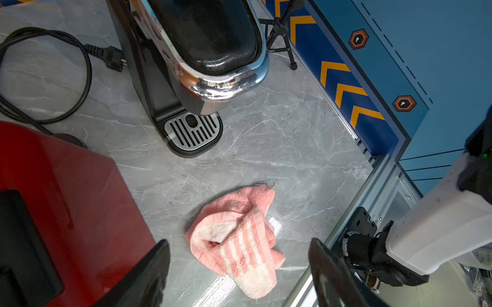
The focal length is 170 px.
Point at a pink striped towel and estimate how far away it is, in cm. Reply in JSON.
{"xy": [229, 234], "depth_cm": 30.1}
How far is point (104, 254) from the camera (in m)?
0.16
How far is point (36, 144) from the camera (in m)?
0.14
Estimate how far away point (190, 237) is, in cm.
29.4
